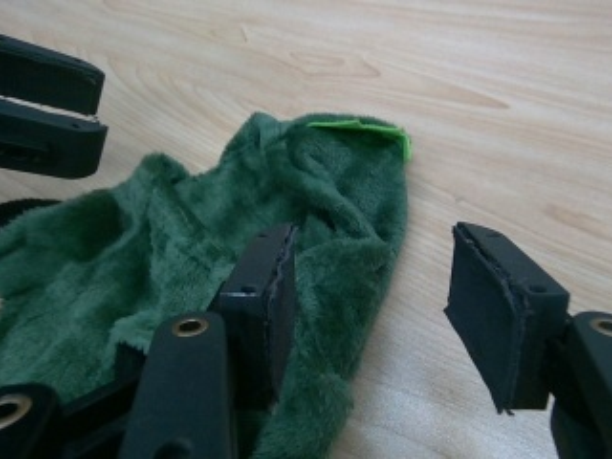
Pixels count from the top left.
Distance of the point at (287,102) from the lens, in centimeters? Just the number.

23.3

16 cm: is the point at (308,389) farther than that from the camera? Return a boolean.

false

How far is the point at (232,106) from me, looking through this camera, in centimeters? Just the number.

24.1

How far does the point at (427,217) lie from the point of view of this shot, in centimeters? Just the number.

17.4

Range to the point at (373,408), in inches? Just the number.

5.4

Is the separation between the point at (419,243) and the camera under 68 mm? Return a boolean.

false

